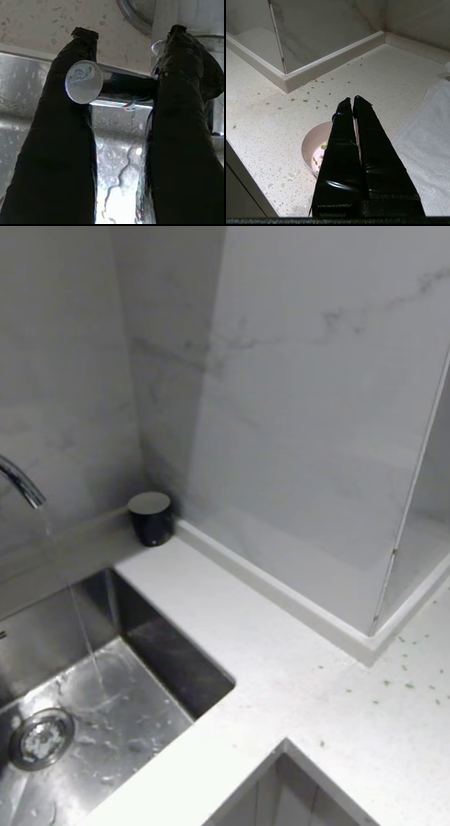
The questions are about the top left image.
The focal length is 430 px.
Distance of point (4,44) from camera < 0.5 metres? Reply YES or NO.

YES.

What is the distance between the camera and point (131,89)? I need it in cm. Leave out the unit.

11.3

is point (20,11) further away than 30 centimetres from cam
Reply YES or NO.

NO.

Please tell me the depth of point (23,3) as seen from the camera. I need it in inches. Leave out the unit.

7.8

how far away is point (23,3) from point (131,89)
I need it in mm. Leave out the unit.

108

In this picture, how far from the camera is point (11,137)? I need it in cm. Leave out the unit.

38.6

